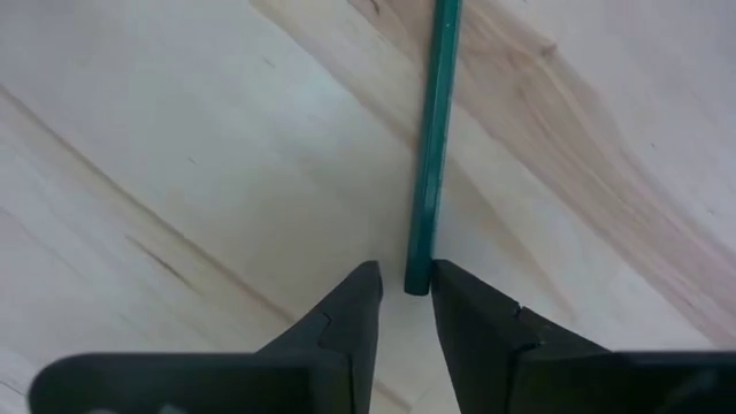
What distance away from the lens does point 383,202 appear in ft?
0.331

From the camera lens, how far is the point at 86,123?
0.297ft

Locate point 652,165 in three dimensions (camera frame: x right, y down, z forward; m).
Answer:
(0.083, -0.013, 0.108)

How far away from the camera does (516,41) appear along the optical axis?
100 mm

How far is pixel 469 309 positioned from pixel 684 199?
0.085 m

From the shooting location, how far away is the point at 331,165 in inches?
3.87

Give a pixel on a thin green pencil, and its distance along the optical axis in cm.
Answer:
[434, 150], 9.7 cm

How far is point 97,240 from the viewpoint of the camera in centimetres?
9.4

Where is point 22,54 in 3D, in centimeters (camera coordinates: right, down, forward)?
(-8.2, -3.6, 8.7)

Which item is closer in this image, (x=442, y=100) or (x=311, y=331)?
(x=311, y=331)

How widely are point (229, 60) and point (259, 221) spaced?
4.1cm

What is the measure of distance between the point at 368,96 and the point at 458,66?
0.99 inches

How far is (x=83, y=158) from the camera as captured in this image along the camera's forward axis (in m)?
0.091

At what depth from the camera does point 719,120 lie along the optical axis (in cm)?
10.9

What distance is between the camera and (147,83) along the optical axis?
0.298 feet

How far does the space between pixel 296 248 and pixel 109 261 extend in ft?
0.155

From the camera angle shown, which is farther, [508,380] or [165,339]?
[165,339]

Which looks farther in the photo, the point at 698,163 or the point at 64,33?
the point at 698,163
